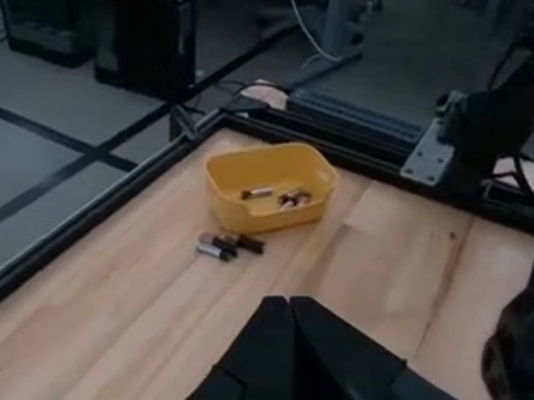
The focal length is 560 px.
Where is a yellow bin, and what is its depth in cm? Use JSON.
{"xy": [286, 168], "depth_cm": 73.9}
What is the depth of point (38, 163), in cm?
220.2
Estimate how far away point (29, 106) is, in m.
2.55
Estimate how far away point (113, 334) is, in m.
0.55
